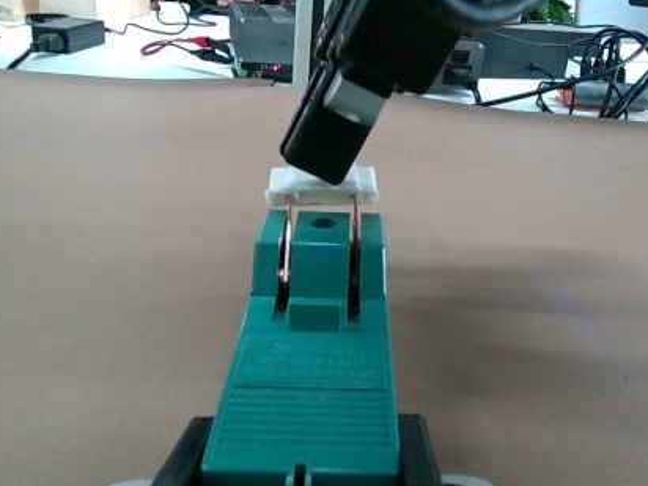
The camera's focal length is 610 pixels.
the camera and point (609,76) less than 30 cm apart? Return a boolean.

false

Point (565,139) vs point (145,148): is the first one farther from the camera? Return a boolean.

true

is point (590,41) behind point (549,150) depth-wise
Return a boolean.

true

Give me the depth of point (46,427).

approx. 17.4 cm

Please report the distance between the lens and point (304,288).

approx. 18.2 cm

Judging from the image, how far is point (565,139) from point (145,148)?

approx. 33.2 cm

